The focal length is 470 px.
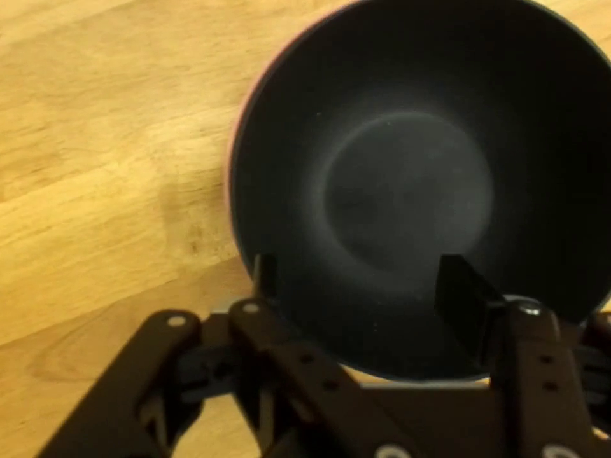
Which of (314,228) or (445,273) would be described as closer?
(445,273)

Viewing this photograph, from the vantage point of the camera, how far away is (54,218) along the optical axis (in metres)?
0.260

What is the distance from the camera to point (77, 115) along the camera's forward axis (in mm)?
253

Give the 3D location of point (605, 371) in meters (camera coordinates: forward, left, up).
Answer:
(0.118, -0.072, -0.034)

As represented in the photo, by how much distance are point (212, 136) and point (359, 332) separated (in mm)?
137

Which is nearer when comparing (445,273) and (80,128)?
(445,273)

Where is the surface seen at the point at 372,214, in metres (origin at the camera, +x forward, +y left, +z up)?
(0.281, -0.040, 0.009)

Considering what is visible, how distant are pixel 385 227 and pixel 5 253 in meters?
0.222

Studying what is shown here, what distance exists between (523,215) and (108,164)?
0.237 meters

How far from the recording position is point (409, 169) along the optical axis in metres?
0.282

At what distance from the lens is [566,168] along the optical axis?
25.4 cm

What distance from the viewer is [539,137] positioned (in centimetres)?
26.0

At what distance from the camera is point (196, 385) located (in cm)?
11.3

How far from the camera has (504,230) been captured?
27.9 cm

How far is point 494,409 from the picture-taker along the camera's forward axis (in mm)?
92

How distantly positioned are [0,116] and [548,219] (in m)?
0.305

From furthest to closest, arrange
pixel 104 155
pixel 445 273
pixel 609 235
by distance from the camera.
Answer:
1. pixel 104 155
2. pixel 609 235
3. pixel 445 273

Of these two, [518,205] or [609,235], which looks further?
[518,205]

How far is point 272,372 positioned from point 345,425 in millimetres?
25

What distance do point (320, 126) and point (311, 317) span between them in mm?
104

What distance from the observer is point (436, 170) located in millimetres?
284

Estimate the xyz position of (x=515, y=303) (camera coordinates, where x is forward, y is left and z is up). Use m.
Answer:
(0.130, -0.057, -0.020)

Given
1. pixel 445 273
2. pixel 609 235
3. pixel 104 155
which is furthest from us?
pixel 104 155
